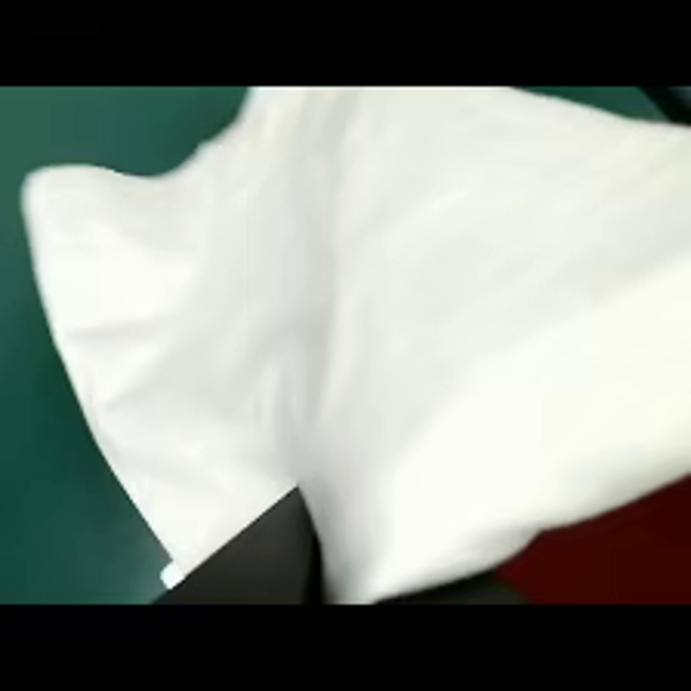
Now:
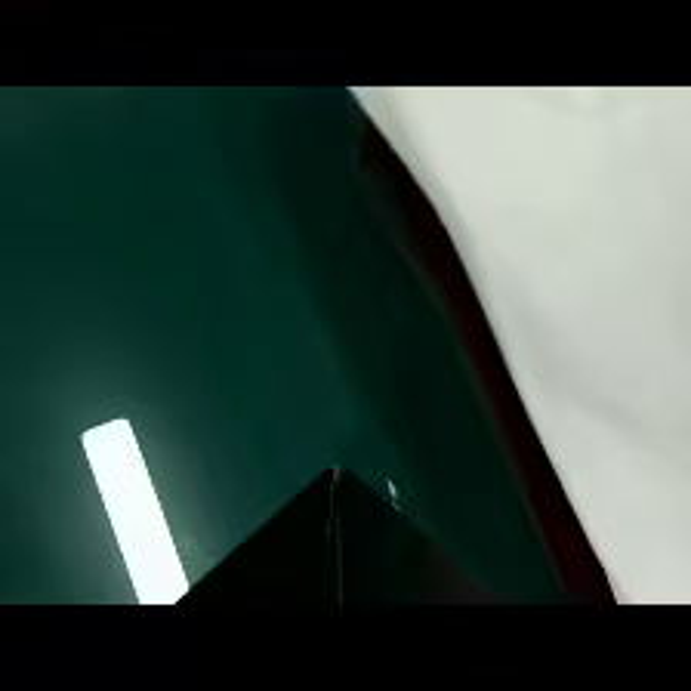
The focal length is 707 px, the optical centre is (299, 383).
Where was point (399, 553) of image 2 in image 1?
on the gripper
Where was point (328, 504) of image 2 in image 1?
on the gripper
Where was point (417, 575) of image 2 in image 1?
on the gripper
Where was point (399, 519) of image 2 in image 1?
on the gripper
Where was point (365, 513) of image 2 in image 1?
on the gripper
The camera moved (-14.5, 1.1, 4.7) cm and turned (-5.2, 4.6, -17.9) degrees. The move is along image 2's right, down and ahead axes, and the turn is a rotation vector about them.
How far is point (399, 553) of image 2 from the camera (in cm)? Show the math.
Match in image 1: it moves with the camera, so can't triangulate
Depth by eye ≈ 12.2 cm
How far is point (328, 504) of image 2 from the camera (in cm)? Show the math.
Match in image 1: it moves with the camera, so can't triangulate
Depth by eye ≈ 14.6 cm
